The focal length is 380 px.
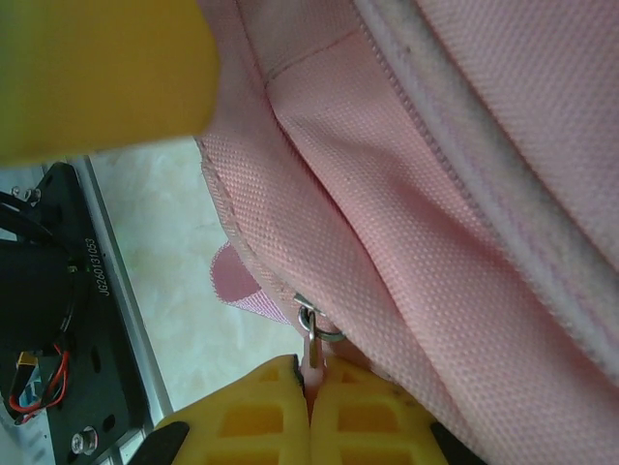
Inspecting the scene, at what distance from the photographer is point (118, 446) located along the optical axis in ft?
0.646

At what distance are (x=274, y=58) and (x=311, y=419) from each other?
0.071 m

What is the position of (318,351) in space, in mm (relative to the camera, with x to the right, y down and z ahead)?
(2, 24, 80)

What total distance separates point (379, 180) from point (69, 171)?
10.87 inches

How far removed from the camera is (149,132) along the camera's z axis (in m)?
0.047

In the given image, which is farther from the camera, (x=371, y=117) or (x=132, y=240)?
(x=132, y=240)

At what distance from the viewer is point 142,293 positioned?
21.1 cm

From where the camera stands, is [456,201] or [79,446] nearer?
[456,201]

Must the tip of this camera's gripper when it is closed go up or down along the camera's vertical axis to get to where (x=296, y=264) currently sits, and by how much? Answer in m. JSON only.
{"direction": "up", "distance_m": 0.031}

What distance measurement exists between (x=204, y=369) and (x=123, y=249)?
0.319ft

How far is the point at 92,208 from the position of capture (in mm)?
253

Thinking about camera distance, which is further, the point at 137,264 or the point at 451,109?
the point at 137,264

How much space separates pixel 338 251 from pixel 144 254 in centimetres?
18.2

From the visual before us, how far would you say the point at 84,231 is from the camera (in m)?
0.241

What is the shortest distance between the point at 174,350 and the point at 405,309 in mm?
161

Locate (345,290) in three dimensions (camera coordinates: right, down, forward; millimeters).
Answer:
(6, 9, 62)

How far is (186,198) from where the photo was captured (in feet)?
0.677

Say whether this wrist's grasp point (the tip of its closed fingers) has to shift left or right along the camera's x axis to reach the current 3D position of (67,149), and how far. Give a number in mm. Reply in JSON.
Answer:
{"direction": "left", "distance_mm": 25}

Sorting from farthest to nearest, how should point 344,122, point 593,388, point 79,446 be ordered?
point 79,446 > point 344,122 > point 593,388

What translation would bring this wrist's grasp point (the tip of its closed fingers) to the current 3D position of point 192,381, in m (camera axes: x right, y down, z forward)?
(-0.056, 0.033, 0.087)

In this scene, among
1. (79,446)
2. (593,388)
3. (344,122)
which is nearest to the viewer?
(593,388)

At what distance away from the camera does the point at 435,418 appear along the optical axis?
0.207 ft

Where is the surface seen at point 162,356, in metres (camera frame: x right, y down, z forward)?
(-0.075, 0.061, 0.194)

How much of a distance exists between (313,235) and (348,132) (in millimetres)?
21

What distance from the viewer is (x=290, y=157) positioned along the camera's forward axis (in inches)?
2.83

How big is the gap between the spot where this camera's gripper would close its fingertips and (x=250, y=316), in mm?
81

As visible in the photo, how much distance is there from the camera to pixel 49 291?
20.7 cm
